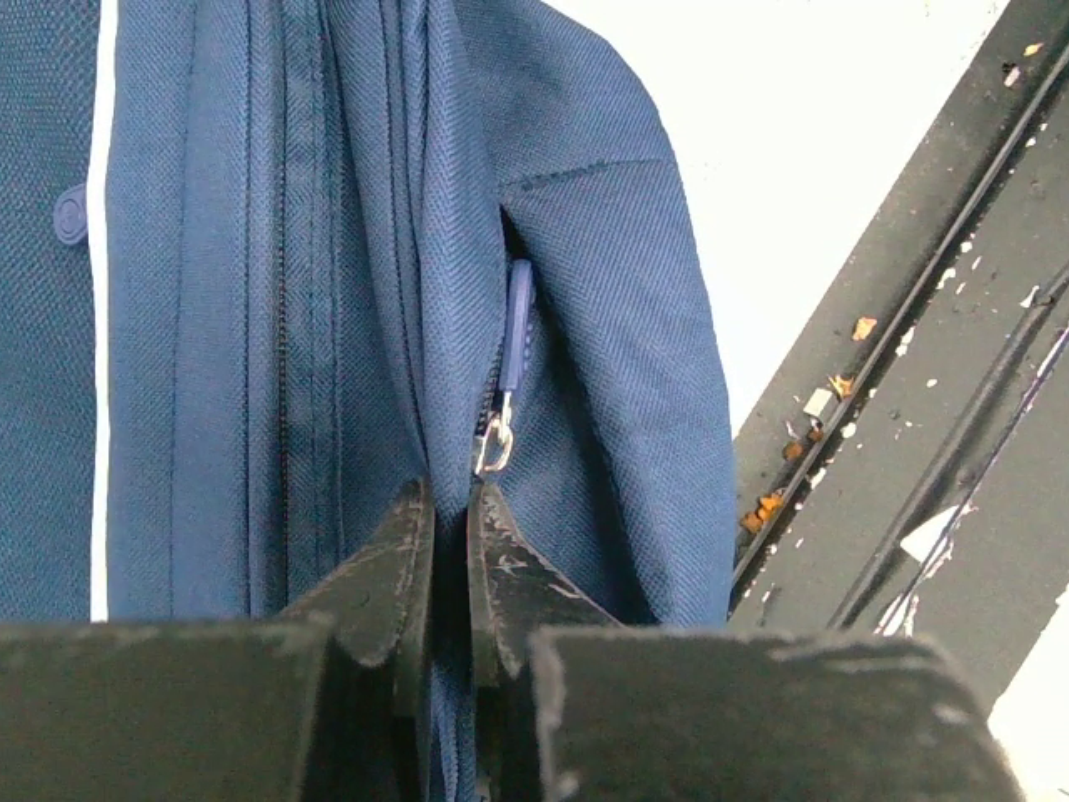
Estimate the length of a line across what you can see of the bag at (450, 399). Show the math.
Actual size ≈ 14.5 cm
Edge pixels: (110, 401), (724, 398)
Size in pixels = √((724 - 110)² + (401 - 398)²) = 614 px
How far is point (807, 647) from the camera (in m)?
0.033
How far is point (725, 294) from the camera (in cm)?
32.7
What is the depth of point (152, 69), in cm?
16.9
